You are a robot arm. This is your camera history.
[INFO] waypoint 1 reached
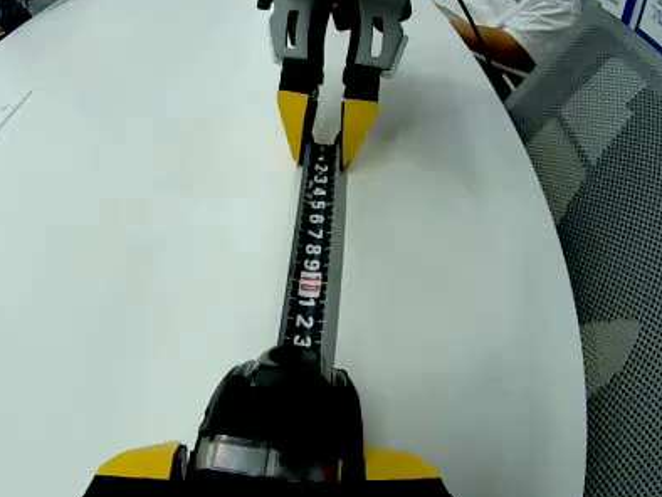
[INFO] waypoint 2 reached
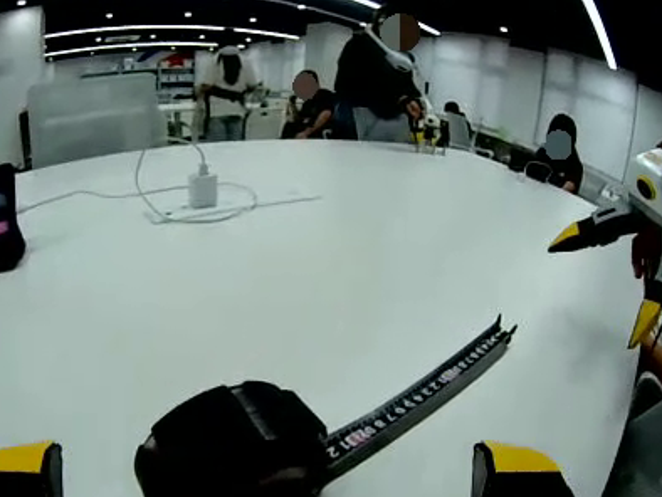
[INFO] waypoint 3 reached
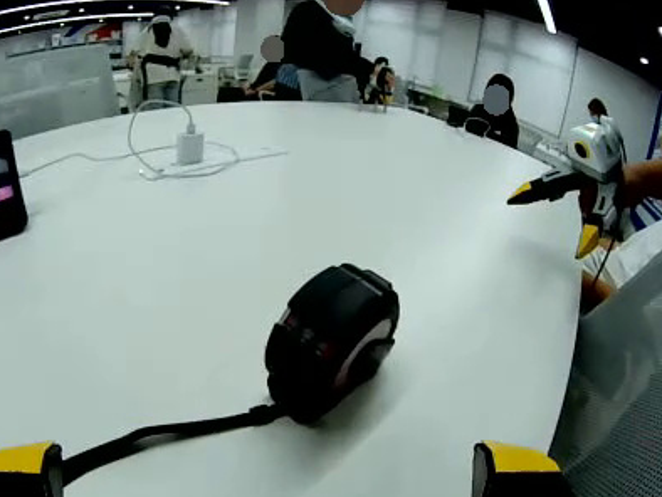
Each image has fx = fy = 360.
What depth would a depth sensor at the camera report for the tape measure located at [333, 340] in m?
0.170 meters.
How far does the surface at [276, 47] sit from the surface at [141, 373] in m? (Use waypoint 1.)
Looks like 0.210 meters.
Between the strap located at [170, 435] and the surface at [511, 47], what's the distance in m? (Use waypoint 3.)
About 5.879 meters.
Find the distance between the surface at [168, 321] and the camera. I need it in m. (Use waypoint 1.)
Estimated at 0.173 meters.
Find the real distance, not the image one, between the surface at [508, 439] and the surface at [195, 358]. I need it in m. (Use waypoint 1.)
~0.171 meters
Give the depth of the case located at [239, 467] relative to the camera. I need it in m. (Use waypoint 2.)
Roughly 0.100 meters.
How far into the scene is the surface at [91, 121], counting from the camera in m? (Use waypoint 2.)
Maybe 0.917 meters.
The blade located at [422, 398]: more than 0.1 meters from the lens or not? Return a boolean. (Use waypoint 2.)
True
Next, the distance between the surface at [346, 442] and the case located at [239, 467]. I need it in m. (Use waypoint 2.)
Somewhere around 0.108 meters.
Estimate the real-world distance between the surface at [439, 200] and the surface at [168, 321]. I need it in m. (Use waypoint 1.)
Estimated: 0.184 meters.
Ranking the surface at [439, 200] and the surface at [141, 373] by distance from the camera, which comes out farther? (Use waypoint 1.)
The farther one is the surface at [439, 200].
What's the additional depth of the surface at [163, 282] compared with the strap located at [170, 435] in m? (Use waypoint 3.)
by 0.123 meters
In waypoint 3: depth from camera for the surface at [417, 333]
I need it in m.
About 0.302 meters from the camera.
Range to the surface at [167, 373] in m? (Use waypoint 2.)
About 0.232 meters.
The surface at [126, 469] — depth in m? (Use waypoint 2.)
It's 0.153 meters away.
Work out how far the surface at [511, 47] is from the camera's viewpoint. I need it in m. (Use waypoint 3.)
Roughly 4.218 meters from the viewpoint.
